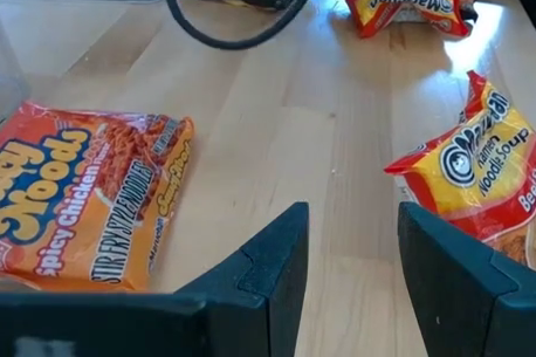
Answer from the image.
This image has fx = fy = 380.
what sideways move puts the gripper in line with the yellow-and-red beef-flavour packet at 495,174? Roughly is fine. Right 0.09 m.
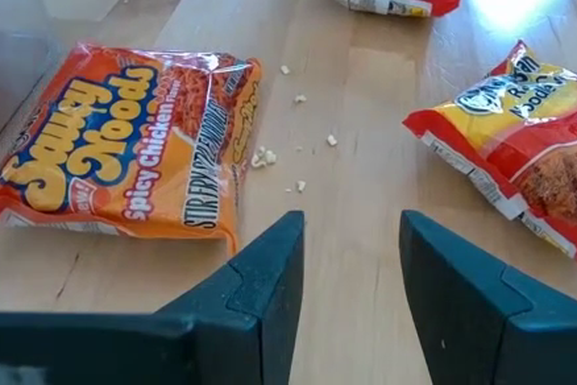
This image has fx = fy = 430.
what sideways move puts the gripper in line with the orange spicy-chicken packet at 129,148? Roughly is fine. Left 0.09 m.
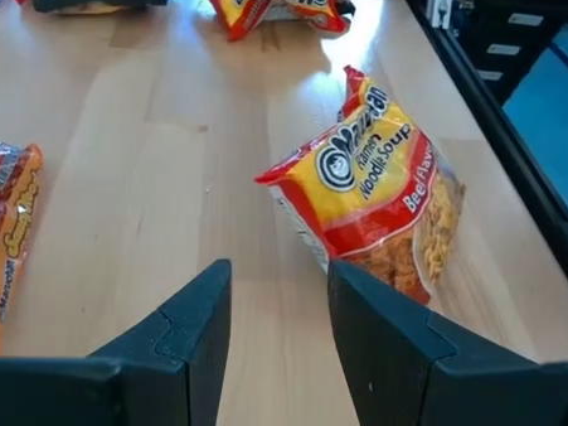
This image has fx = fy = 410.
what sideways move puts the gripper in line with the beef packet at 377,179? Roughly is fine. Right 0.06 m.
